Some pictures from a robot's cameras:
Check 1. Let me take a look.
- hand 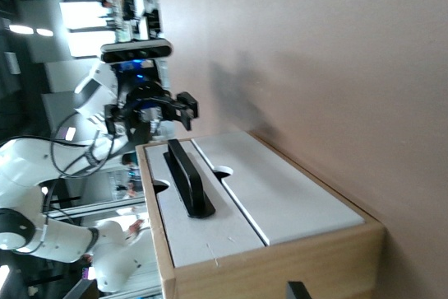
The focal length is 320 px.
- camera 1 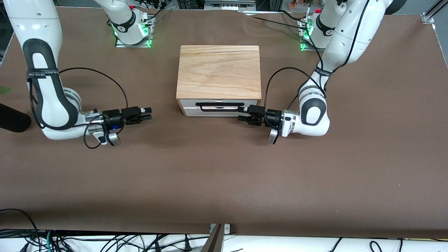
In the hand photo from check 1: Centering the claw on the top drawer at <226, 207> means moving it 0.9 inches right and 0.1 inches up.
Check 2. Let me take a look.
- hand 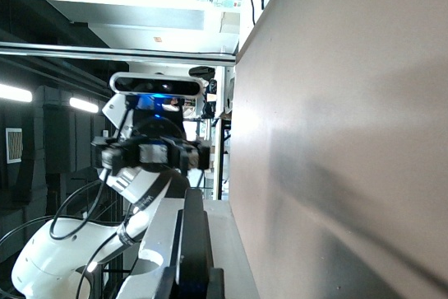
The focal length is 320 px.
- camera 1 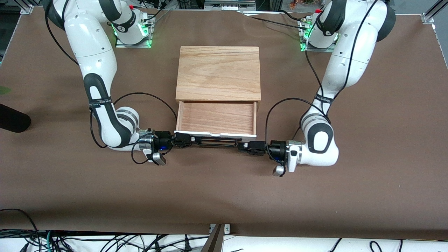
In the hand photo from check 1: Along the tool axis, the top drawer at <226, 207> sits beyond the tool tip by 6.6 inches.
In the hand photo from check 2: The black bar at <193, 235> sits 7.6 inches from the camera.
